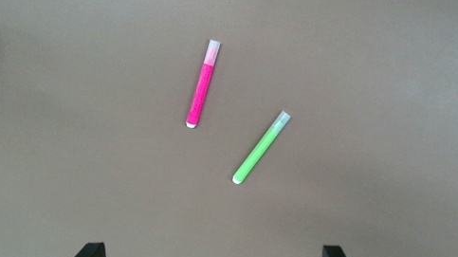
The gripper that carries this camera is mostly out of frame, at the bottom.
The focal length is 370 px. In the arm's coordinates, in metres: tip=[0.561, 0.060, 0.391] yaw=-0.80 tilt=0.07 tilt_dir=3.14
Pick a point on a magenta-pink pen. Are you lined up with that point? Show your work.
Magenta-pink pen: at (194, 112)
Going straight down, the gripper lands at: (244, 118)
Gap right in the picture ≈ -0.074 m
Gap up in the picture ≈ 0.010 m
Picture right, in the arm's axes = (cos(yaw), sin(yaw)) = (cos(-0.80), sin(-0.80)) = (0.697, -0.717)
Picture up, in the arm's axes = (-sin(yaw), cos(yaw)) = (0.717, 0.697)
Move = gap right × picture right + gap up × picture up = -0.074 × (0.697, -0.717) + 0.010 × (0.717, 0.697) = (-0.044, 0.060) m
New position = tip + move = (0.561, 0.060) + (-0.044, 0.060) = (0.517, 0.120) m
Distance to move = √((-0.044)² + 0.060²) = 0.074 m
Lined up (within 0.02 m)? 0.074 ≥ 0.02, so no
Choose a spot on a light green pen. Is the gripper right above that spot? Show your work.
Light green pen: at (283, 119)
Going straight down, the gripper lands at: (244, 118)
Gap right in the picture ≈ 0.057 m
Gap up in the picture ≈ 0.000 m
Picture right, in the arm's axes = (cos(yaw), sin(yaw)) = (cos(-0.80), sin(-0.80)) = (0.697, -0.717)
Picture up, in the arm's axes = (-sin(yaw), cos(yaw)) = (0.717, 0.697)
Move = gap right × picture right + gap up × picture up = 0.057 × (0.697, -0.717) + 0.000 × (0.717, 0.697) = (0.040, -0.041) m
New position = tip + move = (0.561, 0.060) + (0.040, -0.041) = (0.601, 0.019) m
Distance to move = √(0.040² + (-0.041)²) = 0.057 m
Lined up (within 0.02 m)? 0.057 ≥ 0.02, so no
